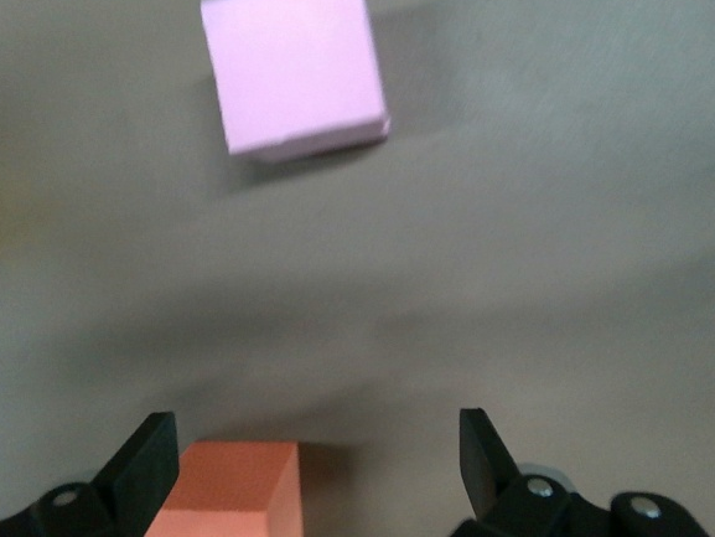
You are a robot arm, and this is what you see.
what side of the orange block seen at (237, 488) is the gripper on, horizontally speaking, in this image? -> Right
Moving 5 inches along the pointing direction, do the gripper's fingertips overshoot the orange block seen at (237, 488)? Yes or no? -> Yes
